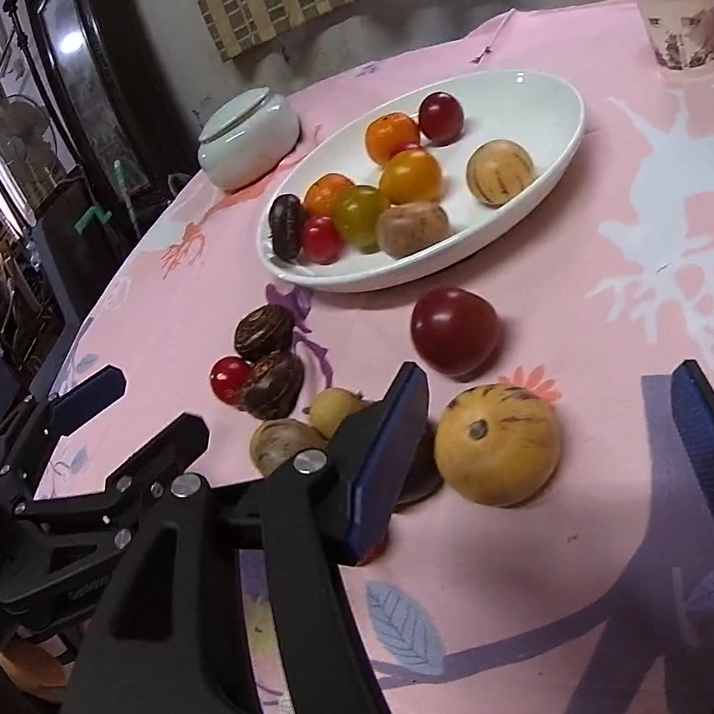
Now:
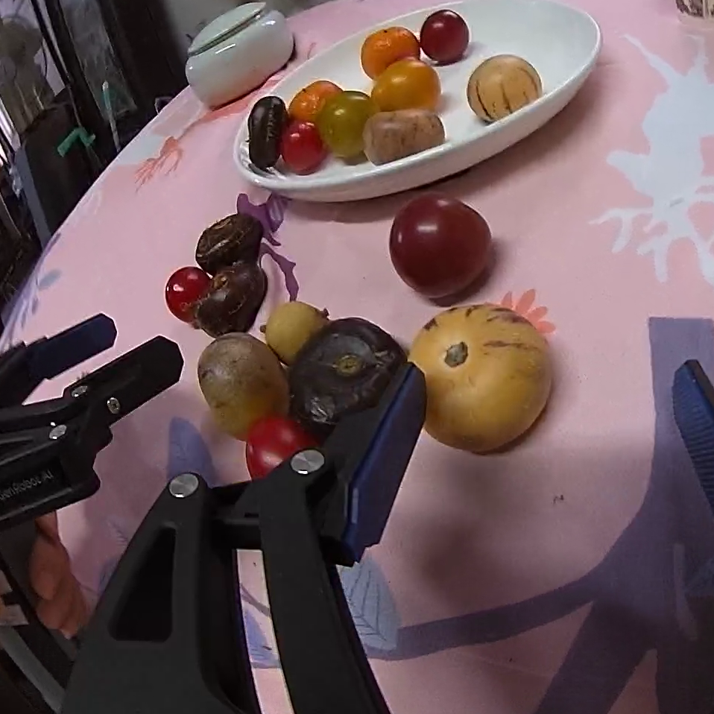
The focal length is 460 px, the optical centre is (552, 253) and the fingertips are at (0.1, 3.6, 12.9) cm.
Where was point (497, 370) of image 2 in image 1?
[513, 441]
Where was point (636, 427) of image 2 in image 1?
[636, 472]
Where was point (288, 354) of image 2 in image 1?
[330, 433]
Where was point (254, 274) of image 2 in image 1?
[291, 362]
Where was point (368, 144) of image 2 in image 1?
[381, 238]
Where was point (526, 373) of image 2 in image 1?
[538, 441]
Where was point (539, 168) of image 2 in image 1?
[538, 245]
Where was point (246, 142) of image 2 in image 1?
[268, 238]
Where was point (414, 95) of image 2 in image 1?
[418, 185]
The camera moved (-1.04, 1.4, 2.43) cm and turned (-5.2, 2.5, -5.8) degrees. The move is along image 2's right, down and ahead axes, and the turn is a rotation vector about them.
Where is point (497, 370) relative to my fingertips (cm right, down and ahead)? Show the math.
In image 1: (513, 441)
Lens distortion: too large to triangulate
Depth by eye ≈ 12.2 cm
Right of the camera = (x − centre x) × depth / focal length = (497 − 552) × 12.2 / 460 = -1.5 cm
Down from the camera = (y − centre y) × depth / focal length = (370 − 253) × 12.2 / 460 = 3.1 cm
Offset = (right, down, depth) − fingertips = (-1.5, 3.1, 12.2) − (0.1, 3.6, 12.9) = (-1.6, -0.5, -0.7) cm
Would the fingertips close on that exact spot? yes
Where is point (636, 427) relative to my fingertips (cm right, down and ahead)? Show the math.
In image 1: (636, 472)
Lens distortion: large, but it mostly cancels out here
With the camera's turn undone = (636, 472) rotated by (5.2, -2.5, 5.8) degrees = (593, 428)
Shift in x = 593 − 636 = -43 px
Pixels from centre = 593 − 552 = 41 px
Depth = (focal length × move right − pixels from centre × move ahead) / shift = (460 × (-1.04) − 41 × 2.43) / (-43) = (-478.4 − 99.63) / (-43) = -578.03 / (-43) = 13.4 cm
Right of the camera ≈ 2.6 cm
Down from the camera ≈ 5.4 cm
Offset = (right, down, depth) − fingertips = (2.6, 5.4, 13.4) − (0.1, 3.6, 12.9) = (2.5, 1.8, 0.5) cm
Would the fingertips close on that exact spot? no
